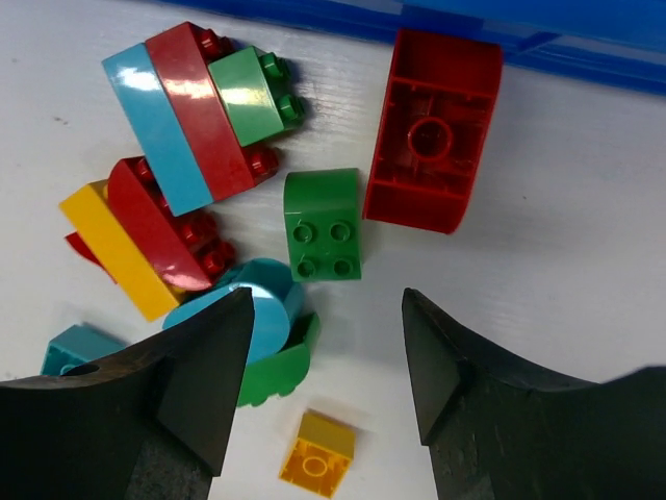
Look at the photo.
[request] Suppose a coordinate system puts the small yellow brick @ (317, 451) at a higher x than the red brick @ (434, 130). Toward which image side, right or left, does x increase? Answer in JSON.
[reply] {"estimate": "left"}
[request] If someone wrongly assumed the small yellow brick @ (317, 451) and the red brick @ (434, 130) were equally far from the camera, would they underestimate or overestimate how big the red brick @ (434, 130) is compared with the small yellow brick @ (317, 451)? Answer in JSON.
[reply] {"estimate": "overestimate"}
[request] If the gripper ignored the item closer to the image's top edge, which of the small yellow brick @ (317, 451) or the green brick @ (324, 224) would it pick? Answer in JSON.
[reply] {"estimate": "the small yellow brick"}
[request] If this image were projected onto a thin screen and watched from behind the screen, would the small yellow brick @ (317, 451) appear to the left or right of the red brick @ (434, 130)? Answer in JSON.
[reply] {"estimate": "right"}
